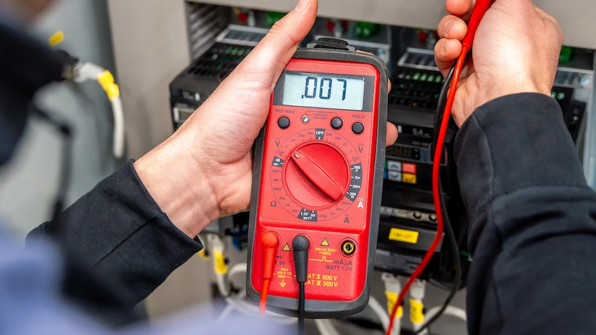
Point (x=301, y=106) lies at roughly 85 centimeters from the camera.
The z-distance from the camera to the digital multimeter is 84 centimeters.
As the crow flies, point (x=162, y=46) to point (x=542, y=236) is 44 centimeters.
Seen from the camera, point (x=162, y=46) lies at a depth of 104 centimeters.
The difference in camera distance, point (x=141, y=177) minus point (x=542, y=236), is 16 centimeters.
The 3D distance between the digital multimeter at (x=320, y=182) and point (x=141, y=177) comes to 11 centimeters.
